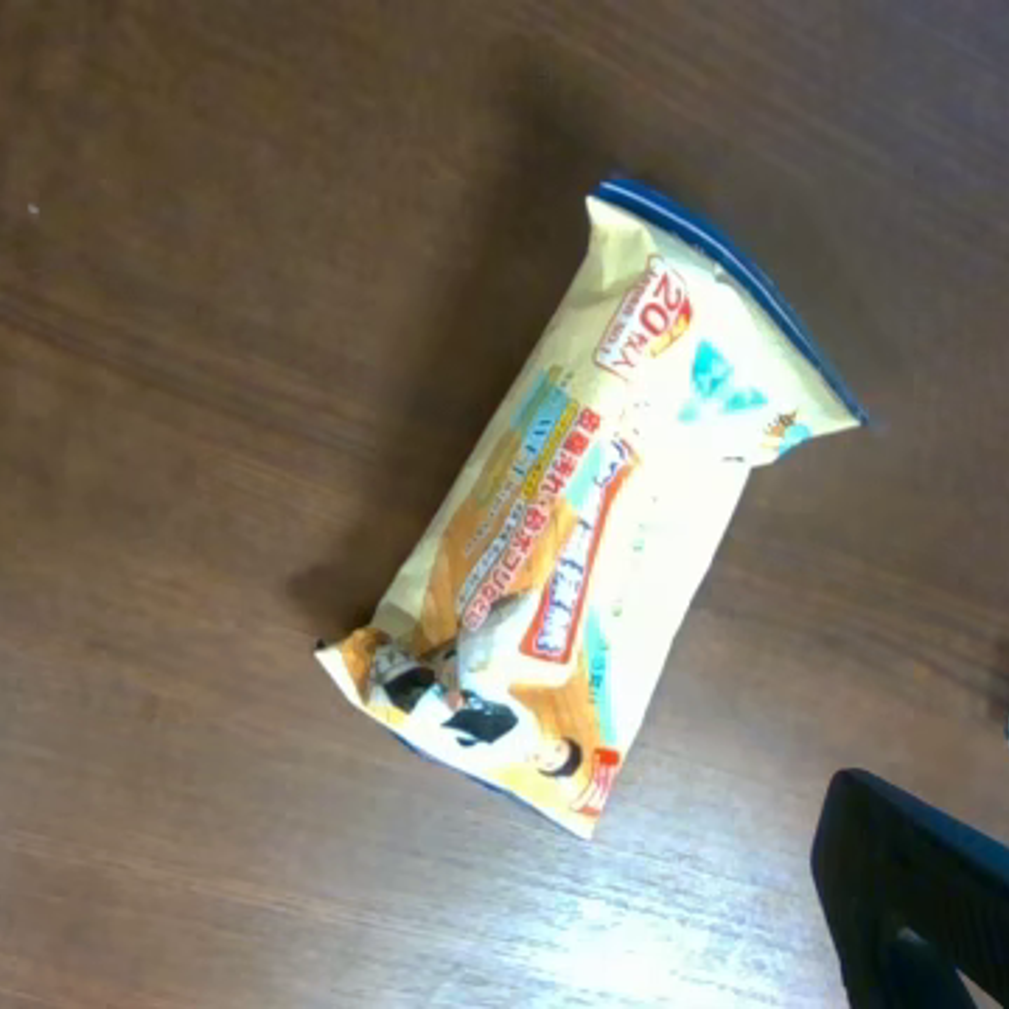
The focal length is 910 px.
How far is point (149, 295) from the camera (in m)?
0.314
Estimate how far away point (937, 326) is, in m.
0.366
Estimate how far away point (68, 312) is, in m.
0.311
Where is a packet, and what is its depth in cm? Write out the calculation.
Pixel: (676, 382)
Edge pixels: (432, 757), (753, 267)
Apparent size = √((753 − 432)² + (757 − 267)²) = 586 px
Physical size ≈ 19.8 cm
Depth = focal length × physical size / apparent size = 910 × 19.8 / 586 = 30.7 cm
